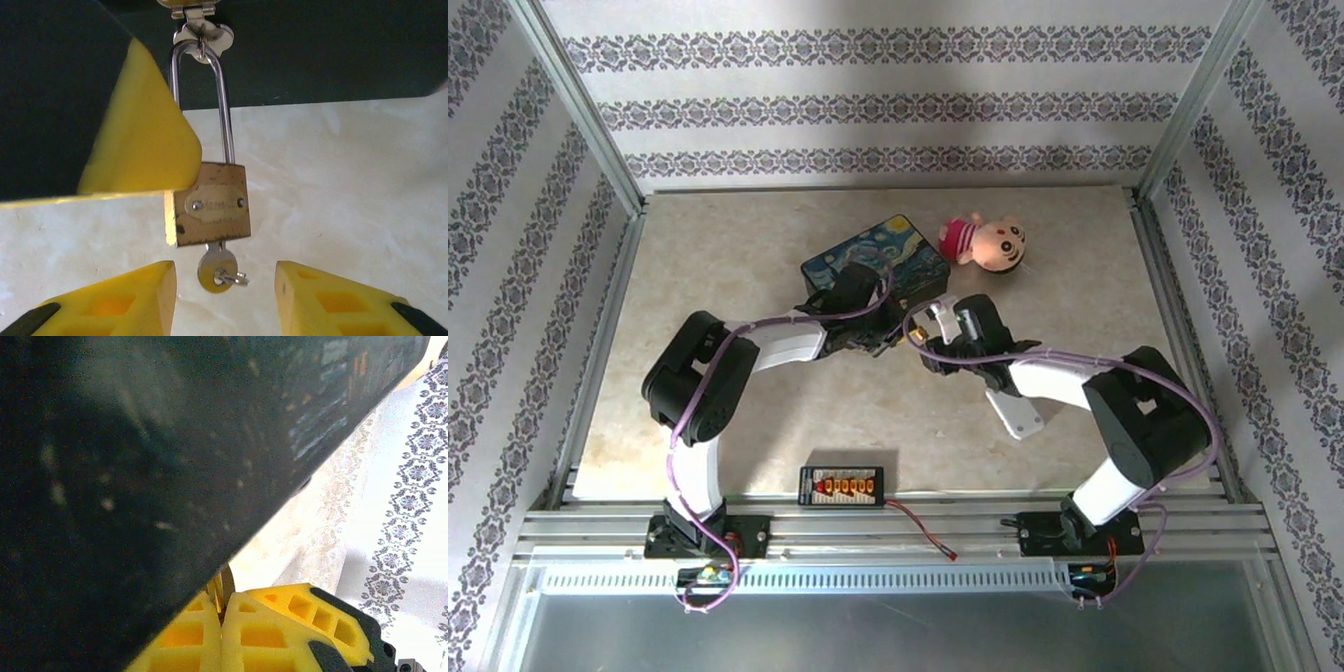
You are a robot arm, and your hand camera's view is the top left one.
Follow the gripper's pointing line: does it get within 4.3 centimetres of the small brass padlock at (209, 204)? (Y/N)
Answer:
Y
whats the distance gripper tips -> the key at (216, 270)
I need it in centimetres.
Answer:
1.0 centimetres
